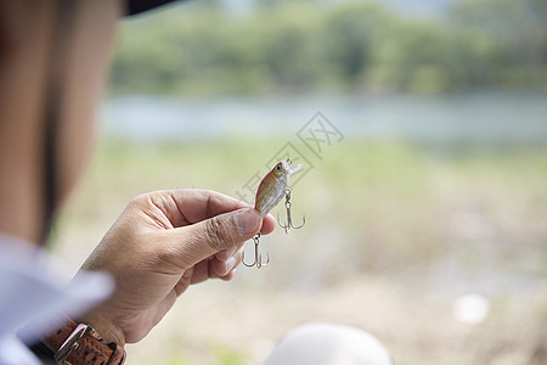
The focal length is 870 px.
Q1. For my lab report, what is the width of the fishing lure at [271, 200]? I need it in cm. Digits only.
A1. 3.5

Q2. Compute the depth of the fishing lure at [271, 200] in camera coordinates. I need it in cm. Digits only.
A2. 57.1

